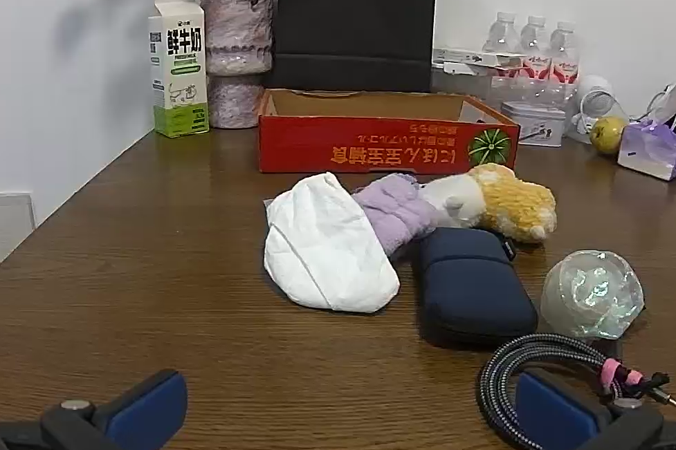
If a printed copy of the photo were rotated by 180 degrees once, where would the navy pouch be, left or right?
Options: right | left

left

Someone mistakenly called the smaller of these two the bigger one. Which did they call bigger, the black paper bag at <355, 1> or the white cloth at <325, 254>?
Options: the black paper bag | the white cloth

the white cloth

